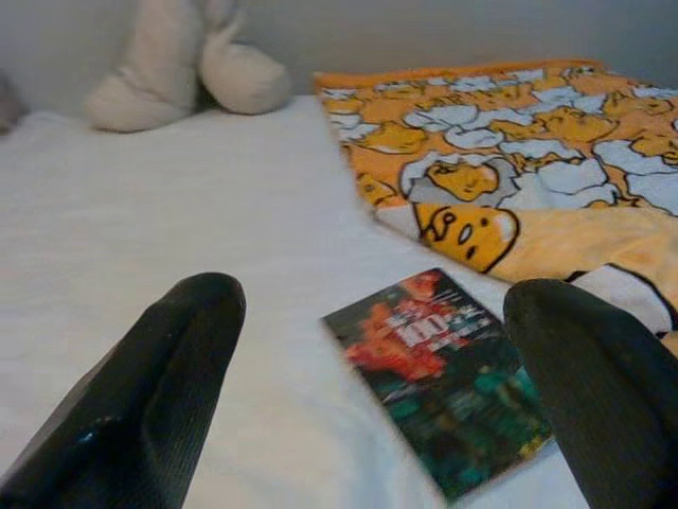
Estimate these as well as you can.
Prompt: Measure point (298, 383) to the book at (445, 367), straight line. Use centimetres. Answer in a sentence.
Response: I'd say 12.2 centimeters.

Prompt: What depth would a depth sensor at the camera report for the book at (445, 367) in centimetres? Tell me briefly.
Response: About 35.0 centimeters from the camera.

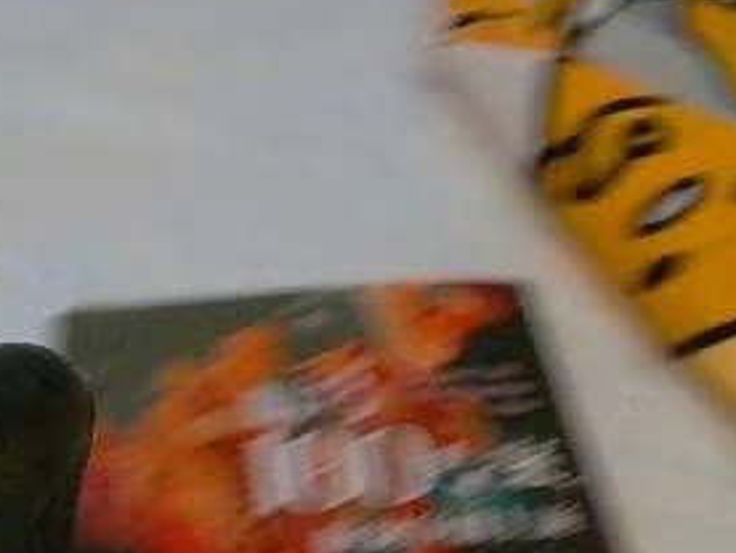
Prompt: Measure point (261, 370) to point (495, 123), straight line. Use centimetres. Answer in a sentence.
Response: I'd say 14.9 centimeters.

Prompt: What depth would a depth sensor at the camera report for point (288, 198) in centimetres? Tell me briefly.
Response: About 35.8 centimeters from the camera.

